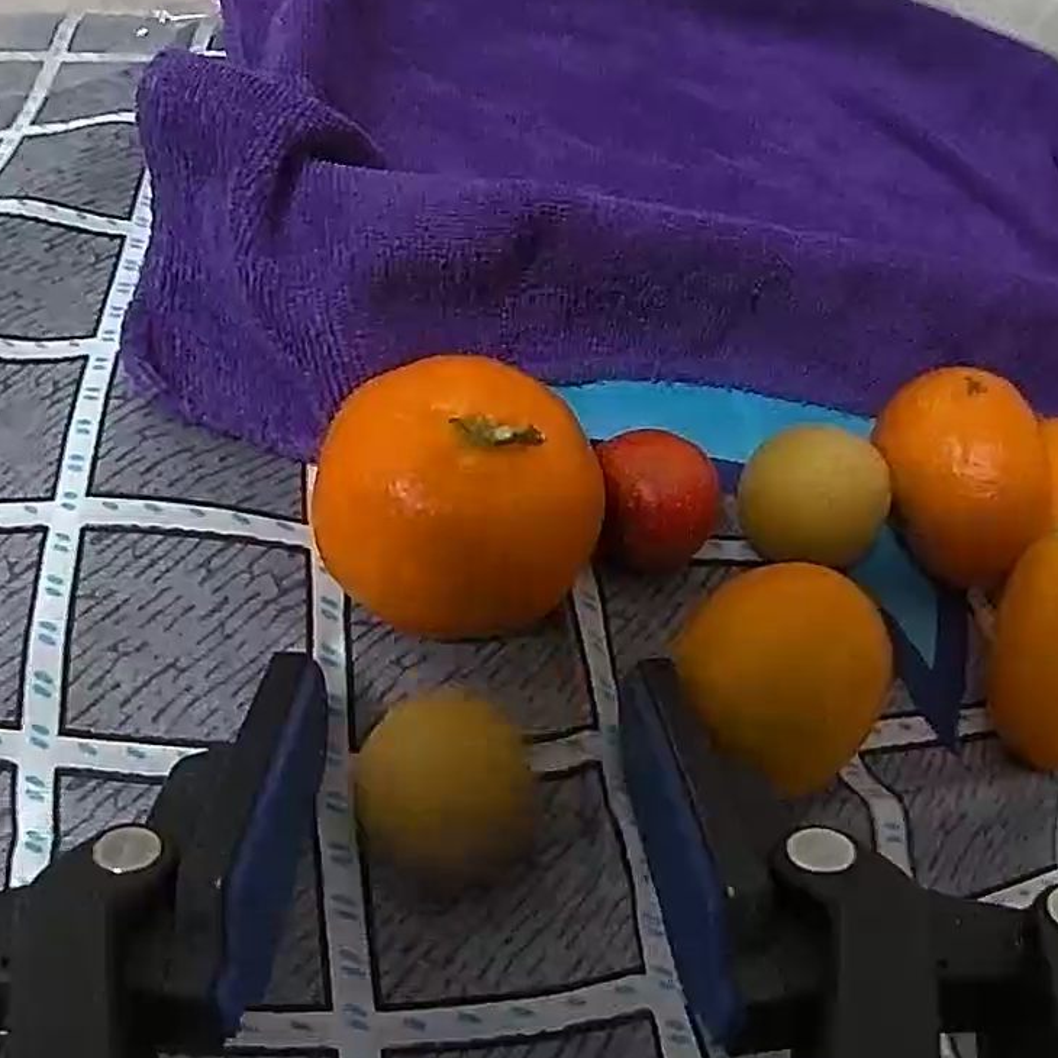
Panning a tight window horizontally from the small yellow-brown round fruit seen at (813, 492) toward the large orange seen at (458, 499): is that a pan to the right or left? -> left
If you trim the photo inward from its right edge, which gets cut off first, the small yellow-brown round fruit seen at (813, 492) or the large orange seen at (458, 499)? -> the small yellow-brown round fruit
